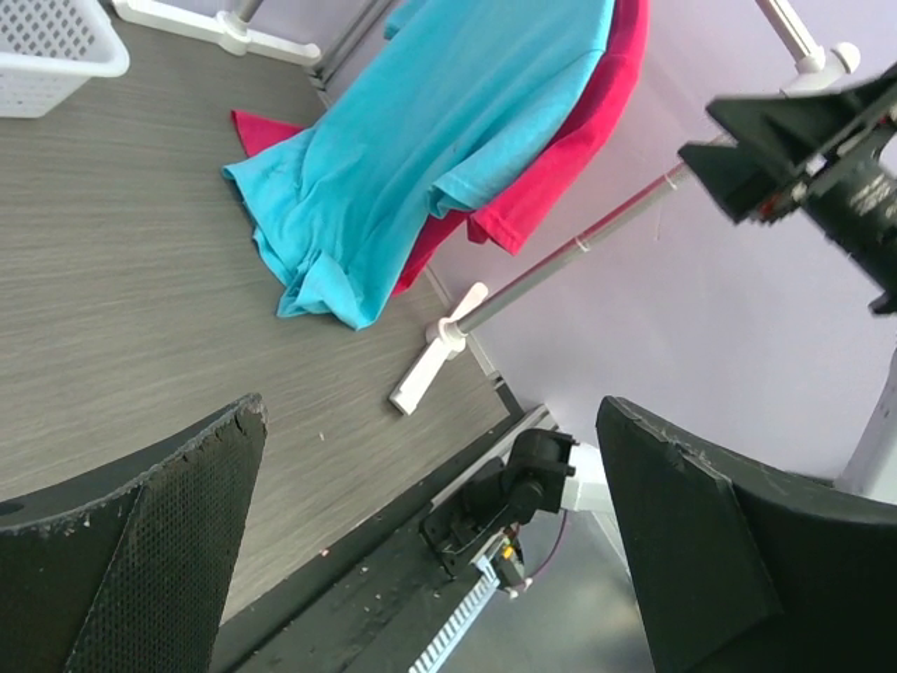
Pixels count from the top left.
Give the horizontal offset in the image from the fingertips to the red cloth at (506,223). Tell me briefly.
Maybe 6.0 cm to the right.
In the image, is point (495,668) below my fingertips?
Yes.
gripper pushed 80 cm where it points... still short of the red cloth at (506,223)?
no
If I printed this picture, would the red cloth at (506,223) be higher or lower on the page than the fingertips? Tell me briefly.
The red cloth at (506,223) is higher in the picture.
